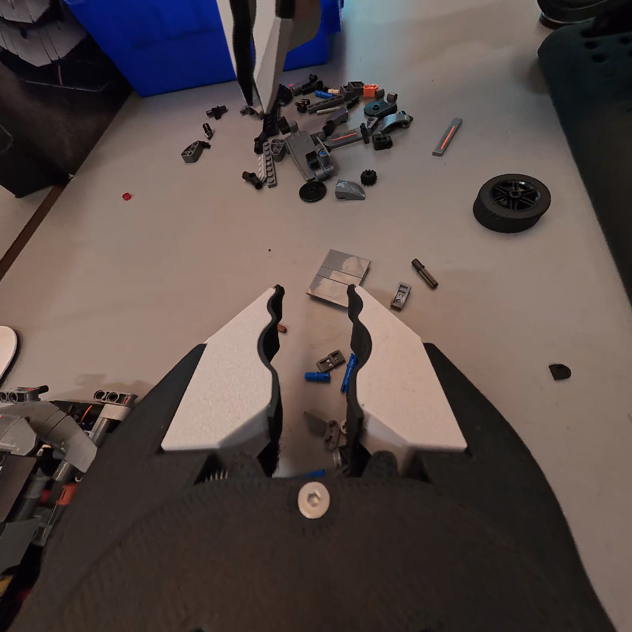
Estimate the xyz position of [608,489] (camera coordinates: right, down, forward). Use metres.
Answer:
(0.133, 0.079, 0.121)

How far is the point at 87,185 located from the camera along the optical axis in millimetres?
301

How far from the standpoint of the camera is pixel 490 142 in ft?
0.73

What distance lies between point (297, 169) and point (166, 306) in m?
0.17

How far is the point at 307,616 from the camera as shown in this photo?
0.04 metres

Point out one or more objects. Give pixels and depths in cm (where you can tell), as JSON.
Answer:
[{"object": "half-built model", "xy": [41, 441]}, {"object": "black wheel", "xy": [511, 201], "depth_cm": 17.9}, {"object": "blue pin", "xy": [317, 376], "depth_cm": 16.1}, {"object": "table", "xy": [171, 260], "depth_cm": 23.0}, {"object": "small dark grey plate", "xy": [330, 360], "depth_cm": 16.7}, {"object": "blue axle", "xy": [348, 372]}]

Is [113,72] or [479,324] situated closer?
[479,324]

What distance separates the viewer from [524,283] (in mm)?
168

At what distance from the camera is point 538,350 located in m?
0.15

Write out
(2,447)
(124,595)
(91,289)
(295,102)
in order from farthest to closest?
(295,102) > (91,289) > (2,447) > (124,595)

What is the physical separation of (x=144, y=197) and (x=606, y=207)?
1.256ft

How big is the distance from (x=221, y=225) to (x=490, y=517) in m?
0.25

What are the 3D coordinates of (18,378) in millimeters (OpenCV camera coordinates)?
(-229, 48, 204)

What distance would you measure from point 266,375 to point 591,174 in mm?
262

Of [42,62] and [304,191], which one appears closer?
[304,191]

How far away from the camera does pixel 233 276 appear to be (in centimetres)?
21.0

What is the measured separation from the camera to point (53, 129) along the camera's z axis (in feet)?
0.96

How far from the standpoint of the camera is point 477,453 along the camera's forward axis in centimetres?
6.0
